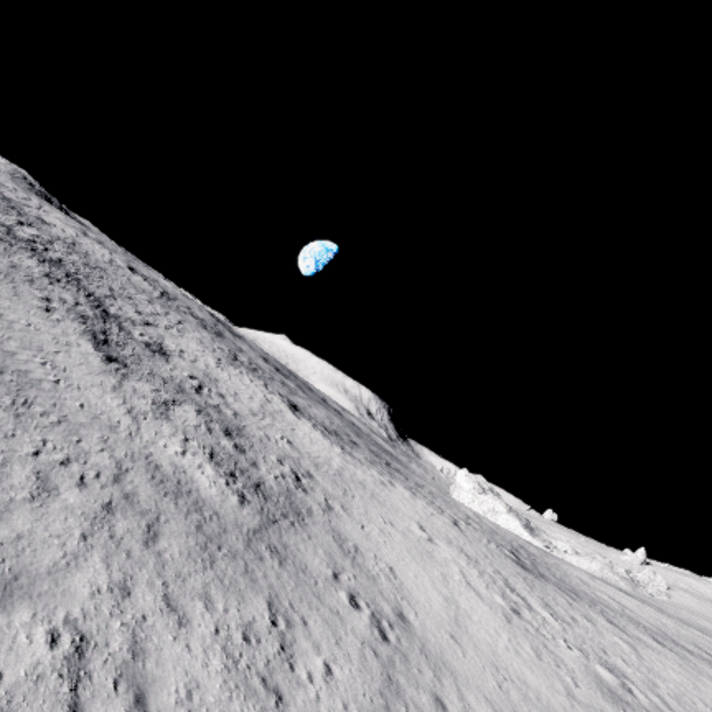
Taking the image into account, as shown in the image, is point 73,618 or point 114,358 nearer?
point 73,618

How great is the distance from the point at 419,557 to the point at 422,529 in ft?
16.0

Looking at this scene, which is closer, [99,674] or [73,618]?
[99,674]

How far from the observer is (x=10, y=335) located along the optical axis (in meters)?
16.6

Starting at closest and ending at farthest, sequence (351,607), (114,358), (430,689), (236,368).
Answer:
1. (430,689)
2. (351,607)
3. (114,358)
4. (236,368)

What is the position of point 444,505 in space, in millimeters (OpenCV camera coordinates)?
(6373, 11171, 40123)

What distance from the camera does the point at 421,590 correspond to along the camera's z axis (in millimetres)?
19207

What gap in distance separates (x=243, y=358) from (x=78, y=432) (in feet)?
130

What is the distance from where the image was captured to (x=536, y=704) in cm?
1624

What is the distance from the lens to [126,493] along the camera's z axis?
12.8m

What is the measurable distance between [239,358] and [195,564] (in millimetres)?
39782

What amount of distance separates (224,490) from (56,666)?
9.19 metres

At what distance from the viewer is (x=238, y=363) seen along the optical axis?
4563cm

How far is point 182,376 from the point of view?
86.3 ft

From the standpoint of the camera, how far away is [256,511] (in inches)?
660

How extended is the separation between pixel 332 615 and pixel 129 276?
47488 millimetres

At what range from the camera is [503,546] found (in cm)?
3638

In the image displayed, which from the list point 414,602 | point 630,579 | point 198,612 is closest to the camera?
point 198,612

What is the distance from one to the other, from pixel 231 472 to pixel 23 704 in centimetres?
1170

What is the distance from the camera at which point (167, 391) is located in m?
22.3

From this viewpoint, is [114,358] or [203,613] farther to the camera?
[114,358]

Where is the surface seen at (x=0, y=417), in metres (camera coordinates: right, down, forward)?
(-8.67, 1.52, 12.12)

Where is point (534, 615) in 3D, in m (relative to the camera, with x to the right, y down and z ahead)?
(7.77, 11.50, 24.15)
